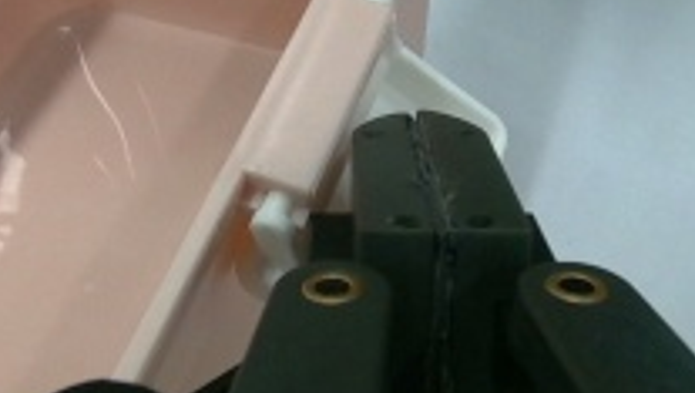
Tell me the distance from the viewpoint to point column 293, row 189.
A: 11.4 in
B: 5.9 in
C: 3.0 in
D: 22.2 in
C
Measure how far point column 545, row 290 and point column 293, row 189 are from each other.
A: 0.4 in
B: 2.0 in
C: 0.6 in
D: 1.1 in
D
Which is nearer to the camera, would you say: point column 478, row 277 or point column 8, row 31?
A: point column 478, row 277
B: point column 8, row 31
A
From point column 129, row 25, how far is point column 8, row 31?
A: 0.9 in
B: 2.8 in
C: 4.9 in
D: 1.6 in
D
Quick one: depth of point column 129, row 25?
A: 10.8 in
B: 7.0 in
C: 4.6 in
A
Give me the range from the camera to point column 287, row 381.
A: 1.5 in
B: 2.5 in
B
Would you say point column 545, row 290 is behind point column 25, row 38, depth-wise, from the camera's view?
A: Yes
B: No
B
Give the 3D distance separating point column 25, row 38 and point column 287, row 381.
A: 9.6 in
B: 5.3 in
A
